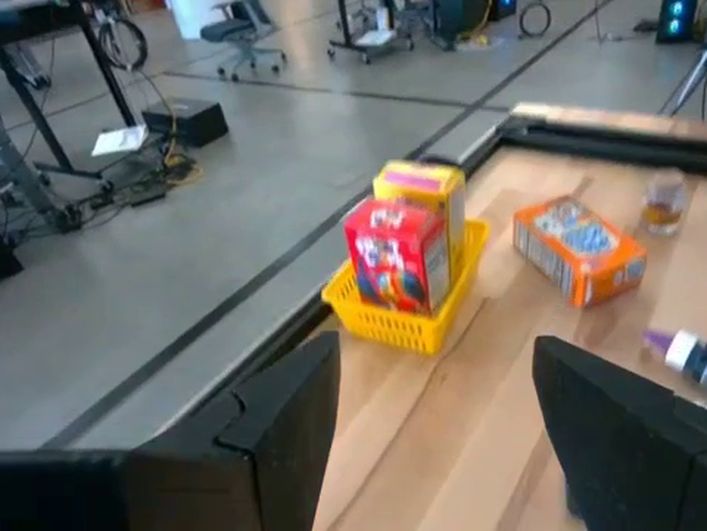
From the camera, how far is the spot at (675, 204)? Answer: 47.7cm
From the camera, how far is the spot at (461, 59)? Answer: 385.0cm
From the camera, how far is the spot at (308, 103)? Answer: 359.8cm
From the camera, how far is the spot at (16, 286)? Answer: 228.3cm
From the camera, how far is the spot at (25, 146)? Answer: 315.7cm
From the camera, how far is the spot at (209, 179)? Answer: 286.0cm
